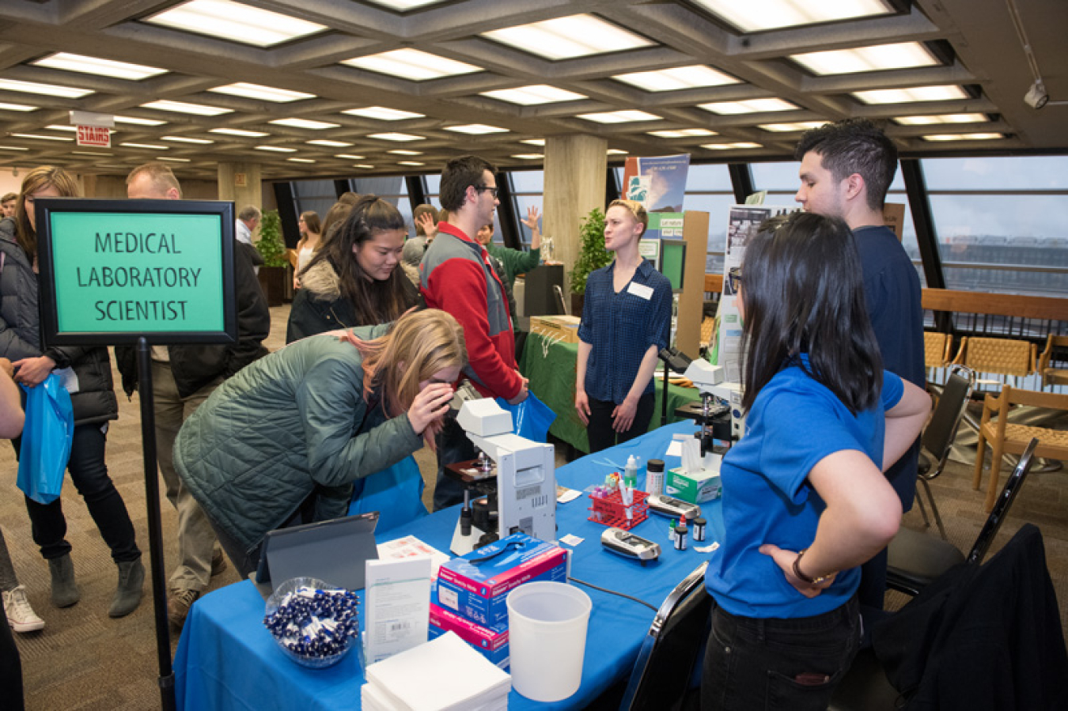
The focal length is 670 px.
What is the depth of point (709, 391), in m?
2.16
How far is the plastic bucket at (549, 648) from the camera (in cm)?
113.1
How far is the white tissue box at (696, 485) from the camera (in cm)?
202.8
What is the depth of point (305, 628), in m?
1.17
